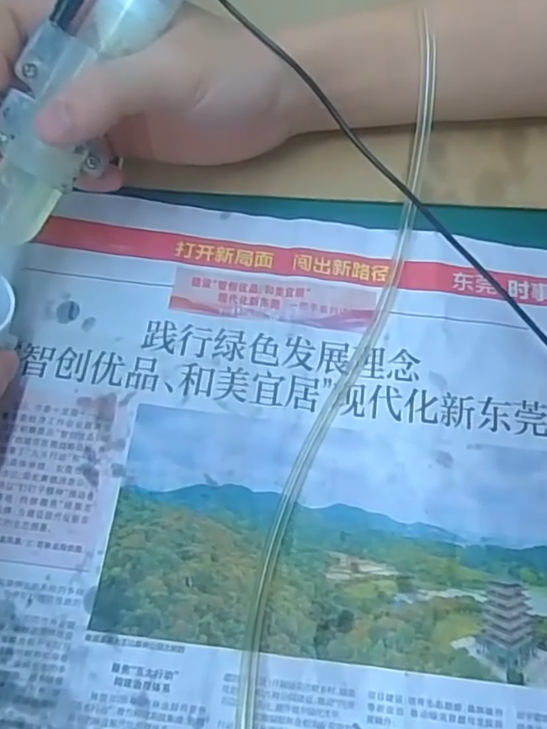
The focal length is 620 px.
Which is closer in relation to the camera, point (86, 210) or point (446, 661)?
point (446, 661)

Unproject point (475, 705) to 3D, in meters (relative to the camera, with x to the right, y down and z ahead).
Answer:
(0.077, 0.129, 0.236)

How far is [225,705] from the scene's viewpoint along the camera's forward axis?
9.46 inches

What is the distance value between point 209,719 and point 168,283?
188 millimetres

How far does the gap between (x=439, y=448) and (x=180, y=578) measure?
12.3 centimetres

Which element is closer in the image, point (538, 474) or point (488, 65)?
point (538, 474)

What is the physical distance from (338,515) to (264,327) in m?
0.09

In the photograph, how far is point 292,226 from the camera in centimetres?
31.6

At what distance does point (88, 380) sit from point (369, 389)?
12.8cm

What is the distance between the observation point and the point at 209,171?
0.32 m

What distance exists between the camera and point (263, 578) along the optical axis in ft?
0.84

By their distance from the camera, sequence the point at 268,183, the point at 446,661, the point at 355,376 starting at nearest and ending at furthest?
the point at 446,661 → the point at 355,376 → the point at 268,183

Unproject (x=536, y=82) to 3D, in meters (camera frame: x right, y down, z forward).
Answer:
(0.136, -0.146, 0.309)

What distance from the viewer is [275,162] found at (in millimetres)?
324

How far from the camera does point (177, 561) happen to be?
0.26m

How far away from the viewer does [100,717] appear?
0.24m

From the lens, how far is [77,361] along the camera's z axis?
290mm

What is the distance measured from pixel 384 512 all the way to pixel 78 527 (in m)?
0.13

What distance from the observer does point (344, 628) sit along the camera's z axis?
0.817 ft

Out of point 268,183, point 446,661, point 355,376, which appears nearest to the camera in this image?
point 446,661

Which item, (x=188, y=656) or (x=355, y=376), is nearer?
(x=188, y=656)

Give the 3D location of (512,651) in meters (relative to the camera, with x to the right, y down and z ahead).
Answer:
(0.094, 0.112, 0.242)

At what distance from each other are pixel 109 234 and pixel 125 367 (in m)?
0.07
